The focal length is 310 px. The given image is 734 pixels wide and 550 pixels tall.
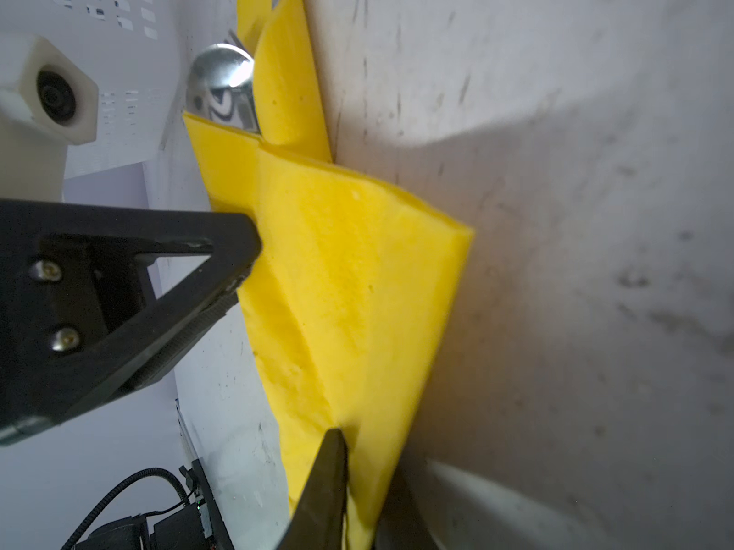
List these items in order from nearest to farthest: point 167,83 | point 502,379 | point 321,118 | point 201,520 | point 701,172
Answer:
point 701,172 → point 502,379 → point 321,118 → point 167,83 → point 201,520

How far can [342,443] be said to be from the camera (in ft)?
0.284

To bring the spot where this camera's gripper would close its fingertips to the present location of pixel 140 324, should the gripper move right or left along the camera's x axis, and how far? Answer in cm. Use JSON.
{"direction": "left", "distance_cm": 6.5}

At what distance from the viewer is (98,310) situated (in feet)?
0.332

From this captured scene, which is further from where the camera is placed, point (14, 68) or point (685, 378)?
point (14, 68)

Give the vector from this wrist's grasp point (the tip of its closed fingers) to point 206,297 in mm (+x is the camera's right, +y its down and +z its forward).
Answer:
(-49, -41, 6)

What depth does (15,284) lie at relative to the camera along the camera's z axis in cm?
8.4

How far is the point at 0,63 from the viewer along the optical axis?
99 millimetres

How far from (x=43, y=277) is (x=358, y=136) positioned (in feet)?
0.332

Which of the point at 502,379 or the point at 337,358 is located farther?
the point at 337,358

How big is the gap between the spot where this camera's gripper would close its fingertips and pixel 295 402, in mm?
28

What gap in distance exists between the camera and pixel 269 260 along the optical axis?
11.1 centimetres

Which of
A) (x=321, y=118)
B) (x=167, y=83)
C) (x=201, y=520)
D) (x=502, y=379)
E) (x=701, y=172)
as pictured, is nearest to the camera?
(x=701, y=172)

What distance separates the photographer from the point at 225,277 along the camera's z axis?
0.342 feet

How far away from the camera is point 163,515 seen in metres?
0.390

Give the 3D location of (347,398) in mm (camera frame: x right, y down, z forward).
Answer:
(-6, 34, 91)

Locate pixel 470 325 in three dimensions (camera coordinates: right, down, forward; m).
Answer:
(0.022, 0.010, 0.068)

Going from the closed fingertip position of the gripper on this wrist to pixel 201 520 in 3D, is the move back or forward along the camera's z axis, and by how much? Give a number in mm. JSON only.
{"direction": "forward", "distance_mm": 286}

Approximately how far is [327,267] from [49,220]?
0.087m

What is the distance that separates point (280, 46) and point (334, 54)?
14 mm

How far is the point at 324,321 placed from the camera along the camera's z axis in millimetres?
93

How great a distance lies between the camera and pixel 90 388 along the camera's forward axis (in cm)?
8.6

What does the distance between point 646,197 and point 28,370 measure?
0.461 feet

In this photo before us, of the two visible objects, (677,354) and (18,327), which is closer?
(677,354)

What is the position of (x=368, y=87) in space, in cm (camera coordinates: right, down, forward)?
(0.0, -4.3, 7.5)

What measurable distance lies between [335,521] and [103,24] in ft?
0.827

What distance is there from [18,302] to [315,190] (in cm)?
9.1
